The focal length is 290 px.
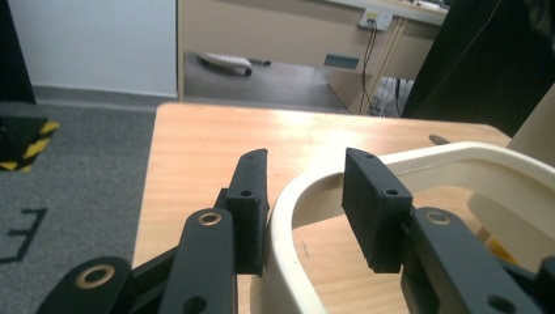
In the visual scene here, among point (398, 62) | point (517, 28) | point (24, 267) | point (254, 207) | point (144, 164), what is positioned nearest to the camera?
point (254, 207)

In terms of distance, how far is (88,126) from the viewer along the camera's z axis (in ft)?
4.222

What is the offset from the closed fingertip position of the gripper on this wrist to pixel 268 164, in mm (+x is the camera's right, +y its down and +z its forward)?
(-23, 3, 293)

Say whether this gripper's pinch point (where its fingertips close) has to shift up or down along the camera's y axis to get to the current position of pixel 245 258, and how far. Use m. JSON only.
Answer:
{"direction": "down", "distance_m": 0.020}

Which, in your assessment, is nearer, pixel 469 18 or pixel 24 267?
pixel 24 267

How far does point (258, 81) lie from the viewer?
2026 millimetres

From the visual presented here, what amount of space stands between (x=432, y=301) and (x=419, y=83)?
67.42 inches

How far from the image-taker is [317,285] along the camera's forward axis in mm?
277

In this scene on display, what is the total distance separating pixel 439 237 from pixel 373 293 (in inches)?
10.15

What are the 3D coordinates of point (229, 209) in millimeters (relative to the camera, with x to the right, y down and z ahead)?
(-13, 14, 75)

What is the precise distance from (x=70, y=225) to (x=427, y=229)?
111.6 cm

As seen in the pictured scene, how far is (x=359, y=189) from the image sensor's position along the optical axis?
0.090 meters

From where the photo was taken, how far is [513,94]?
52.21 inches

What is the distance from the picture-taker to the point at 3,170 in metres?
1.011

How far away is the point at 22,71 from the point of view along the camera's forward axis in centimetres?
107.8

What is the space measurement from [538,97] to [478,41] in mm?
354

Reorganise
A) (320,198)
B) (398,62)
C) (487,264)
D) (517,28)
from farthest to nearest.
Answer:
(398,62), (517,28), (320,198), (487,264)

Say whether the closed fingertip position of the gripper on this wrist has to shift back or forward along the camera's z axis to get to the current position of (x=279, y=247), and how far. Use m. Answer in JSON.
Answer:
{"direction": "back", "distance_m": 0.040}

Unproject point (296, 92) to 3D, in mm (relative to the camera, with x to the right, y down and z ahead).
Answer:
(129, -459, 2020)

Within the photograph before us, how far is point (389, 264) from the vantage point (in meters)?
0.079

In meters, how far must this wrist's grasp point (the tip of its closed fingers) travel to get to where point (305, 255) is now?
0.212

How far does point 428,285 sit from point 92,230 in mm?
1077

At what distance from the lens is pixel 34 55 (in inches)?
48.62

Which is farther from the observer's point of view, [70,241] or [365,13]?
[365,13]

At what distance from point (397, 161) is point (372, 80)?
1737 millimetres

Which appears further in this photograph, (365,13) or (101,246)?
(365,13)

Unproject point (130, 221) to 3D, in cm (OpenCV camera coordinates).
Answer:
(-50.4, 22.1, 96.3)
